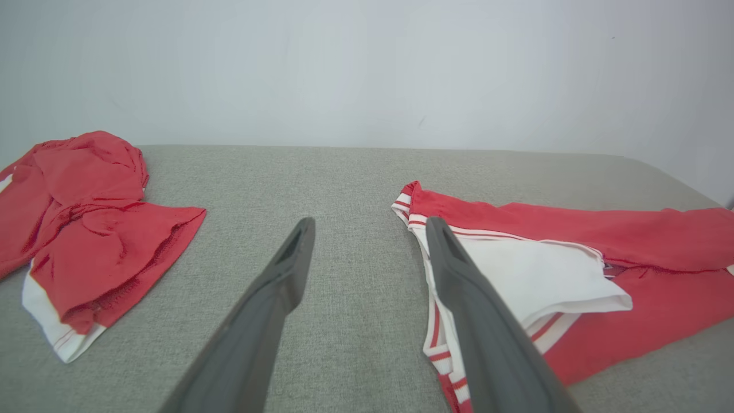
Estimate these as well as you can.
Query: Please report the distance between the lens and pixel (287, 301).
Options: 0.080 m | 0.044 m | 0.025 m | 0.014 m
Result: 0.080 m
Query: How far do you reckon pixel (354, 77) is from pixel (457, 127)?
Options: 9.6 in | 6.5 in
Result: 9.6 in
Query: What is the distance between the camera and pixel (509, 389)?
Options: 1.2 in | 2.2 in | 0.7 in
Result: 2.2 in
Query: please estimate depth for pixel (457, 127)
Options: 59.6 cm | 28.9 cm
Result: 59.6 cm
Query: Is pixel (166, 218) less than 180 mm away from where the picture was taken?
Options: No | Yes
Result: No
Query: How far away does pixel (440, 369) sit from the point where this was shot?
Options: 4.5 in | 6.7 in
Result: 6.7 in
